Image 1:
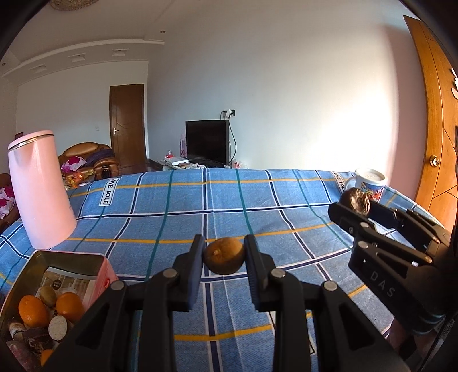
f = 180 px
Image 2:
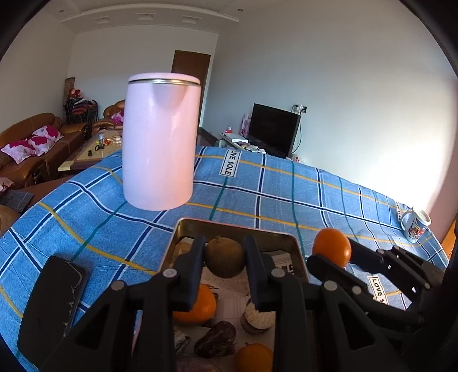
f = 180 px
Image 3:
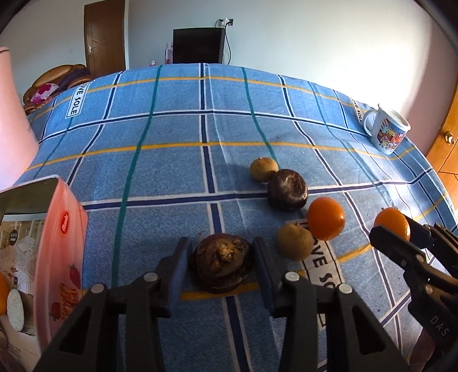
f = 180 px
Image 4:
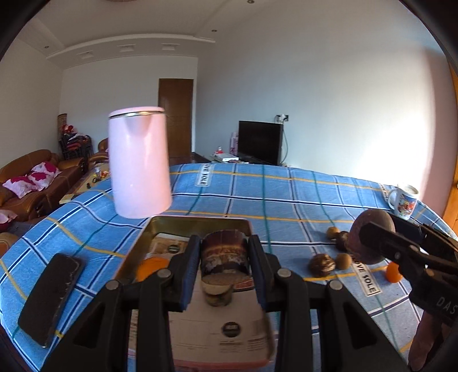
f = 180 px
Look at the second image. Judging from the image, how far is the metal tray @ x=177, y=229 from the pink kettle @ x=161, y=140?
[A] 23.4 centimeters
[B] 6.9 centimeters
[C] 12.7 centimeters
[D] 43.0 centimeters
[C] 12.7 centimeters
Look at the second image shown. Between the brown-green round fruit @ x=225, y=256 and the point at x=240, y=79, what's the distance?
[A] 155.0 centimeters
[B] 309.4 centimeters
[B] 309.4 centimeters
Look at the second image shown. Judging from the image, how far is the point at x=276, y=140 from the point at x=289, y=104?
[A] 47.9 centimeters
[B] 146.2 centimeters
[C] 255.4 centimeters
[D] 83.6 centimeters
[A] 47.9 centimeters
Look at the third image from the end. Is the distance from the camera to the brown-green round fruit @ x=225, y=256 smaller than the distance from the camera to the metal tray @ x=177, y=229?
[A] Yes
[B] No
[A] Yes
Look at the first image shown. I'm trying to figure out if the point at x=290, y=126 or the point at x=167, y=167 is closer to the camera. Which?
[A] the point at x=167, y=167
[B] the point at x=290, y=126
[B] the point at x=290, y=126
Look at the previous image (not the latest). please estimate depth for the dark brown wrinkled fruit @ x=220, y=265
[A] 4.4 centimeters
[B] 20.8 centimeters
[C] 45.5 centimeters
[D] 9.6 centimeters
[D] 9.6 centimeters
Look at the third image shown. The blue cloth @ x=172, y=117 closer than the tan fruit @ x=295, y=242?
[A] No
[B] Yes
[A] No
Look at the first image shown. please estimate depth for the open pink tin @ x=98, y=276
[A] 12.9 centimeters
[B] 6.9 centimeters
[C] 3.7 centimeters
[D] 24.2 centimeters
[A] 12.9 centimeters
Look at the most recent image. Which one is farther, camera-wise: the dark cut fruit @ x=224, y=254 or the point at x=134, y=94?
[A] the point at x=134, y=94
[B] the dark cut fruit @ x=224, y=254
[A] the point at x=134, y=94
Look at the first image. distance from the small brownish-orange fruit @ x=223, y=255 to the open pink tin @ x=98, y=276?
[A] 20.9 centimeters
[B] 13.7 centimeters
[B] 13.7 centimeters
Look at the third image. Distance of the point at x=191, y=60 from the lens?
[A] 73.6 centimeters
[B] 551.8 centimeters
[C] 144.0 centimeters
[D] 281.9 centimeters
[C] 144.0 centimeters
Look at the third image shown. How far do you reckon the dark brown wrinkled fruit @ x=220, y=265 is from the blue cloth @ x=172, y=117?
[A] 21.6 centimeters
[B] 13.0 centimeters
[A] 21.6 centimeters
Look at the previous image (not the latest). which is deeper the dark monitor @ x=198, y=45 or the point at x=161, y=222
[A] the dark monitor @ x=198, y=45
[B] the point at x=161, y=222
[A] the dark monitor @ x=198, y=45
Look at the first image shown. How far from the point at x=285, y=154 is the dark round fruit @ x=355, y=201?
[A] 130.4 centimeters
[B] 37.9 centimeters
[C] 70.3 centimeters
[A] 130.4 centimeters
